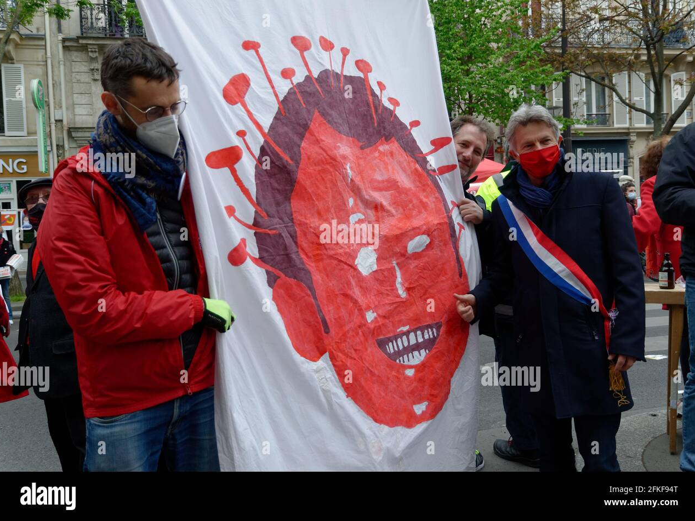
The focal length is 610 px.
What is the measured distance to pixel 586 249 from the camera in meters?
2.48

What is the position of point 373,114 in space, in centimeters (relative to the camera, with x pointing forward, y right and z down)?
(276, 12, -66)

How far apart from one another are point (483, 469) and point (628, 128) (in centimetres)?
2730

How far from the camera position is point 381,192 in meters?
2.68

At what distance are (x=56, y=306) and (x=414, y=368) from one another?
1562 mm

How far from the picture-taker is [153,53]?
186cm

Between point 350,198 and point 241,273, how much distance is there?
62 centimetres

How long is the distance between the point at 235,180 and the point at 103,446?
102 centimetres

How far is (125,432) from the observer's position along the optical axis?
6.07 feet

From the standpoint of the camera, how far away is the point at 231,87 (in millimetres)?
2341

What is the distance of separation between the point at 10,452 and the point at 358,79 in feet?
11.6

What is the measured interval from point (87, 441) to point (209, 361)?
43 cm

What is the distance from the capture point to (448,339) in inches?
106

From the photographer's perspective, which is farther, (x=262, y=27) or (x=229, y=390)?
(x=262, y=27)

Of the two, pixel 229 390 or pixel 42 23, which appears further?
pixel 42 23

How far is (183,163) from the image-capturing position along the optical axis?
78.9 inches

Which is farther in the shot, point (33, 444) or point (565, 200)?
point (33, 444)

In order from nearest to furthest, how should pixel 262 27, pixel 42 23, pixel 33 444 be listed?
pixel 262 27, pixel 33 444, pixel 42 23

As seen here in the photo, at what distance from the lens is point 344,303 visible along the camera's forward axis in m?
2.45

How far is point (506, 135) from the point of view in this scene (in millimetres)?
2826

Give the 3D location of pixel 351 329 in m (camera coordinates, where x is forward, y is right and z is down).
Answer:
(2.44, 0.01, 0.28)

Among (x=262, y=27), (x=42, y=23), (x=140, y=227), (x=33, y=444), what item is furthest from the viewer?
(x=42, y=23)

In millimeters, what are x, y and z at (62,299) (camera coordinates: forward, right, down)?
(1759, -821, 114)
